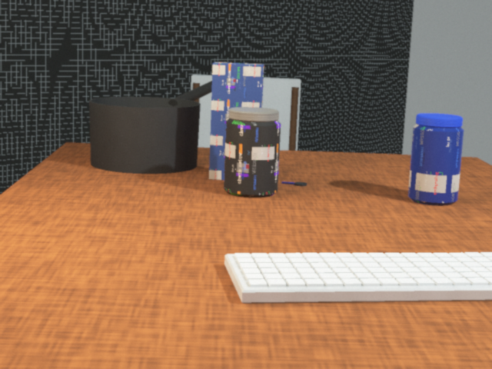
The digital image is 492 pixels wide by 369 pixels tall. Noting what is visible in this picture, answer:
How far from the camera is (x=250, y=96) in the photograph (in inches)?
55.77

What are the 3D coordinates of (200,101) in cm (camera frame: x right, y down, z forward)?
(-17.6, -32.2, 328.9)

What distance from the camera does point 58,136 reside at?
4.45m

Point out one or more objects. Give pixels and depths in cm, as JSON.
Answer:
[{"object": "pot", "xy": [146, 133], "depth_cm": 145.9}, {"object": "keyboard", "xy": [360, 277], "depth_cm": 86.5}]

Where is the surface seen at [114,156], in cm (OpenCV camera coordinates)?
(-22.7, -4.9, 147.6)

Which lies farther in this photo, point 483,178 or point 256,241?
point 483,178

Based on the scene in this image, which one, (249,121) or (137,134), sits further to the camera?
(137,134)

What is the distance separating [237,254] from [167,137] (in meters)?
0.58

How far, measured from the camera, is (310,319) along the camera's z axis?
78.5 cm

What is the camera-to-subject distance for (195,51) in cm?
499.9

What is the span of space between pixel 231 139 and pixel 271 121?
67 mm

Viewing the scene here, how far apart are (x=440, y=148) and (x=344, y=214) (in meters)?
0.19

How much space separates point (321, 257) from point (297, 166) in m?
0.69

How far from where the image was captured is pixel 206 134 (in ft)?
10.87

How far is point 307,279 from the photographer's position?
2.787 ft

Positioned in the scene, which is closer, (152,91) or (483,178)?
(483,178)

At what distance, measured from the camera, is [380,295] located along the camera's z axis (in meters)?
0.84

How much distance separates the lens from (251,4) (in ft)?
17.22
